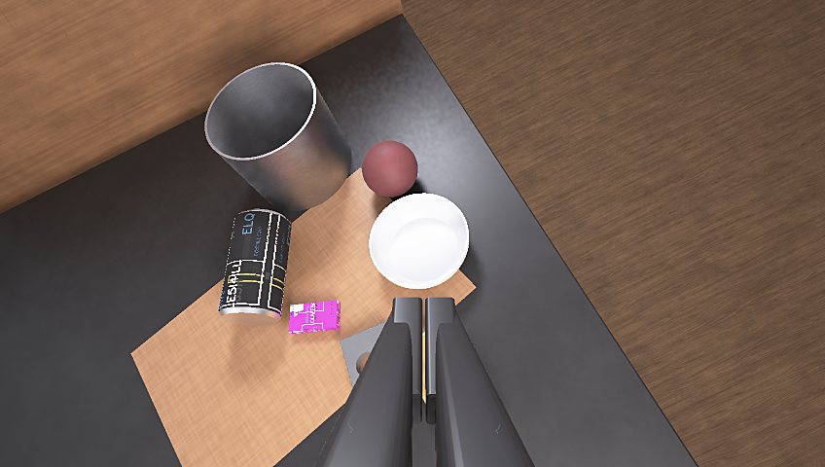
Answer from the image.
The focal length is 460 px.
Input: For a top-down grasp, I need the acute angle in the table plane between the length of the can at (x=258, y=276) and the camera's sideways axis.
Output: 90°
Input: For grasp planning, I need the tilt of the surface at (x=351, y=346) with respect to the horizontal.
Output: 0°
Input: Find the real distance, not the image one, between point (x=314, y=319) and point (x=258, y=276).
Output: 8 centimeters
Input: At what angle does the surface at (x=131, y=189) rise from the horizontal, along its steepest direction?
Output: 0°
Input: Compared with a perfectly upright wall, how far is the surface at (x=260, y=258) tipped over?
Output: 55°
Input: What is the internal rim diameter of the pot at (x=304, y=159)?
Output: 13 centimeters
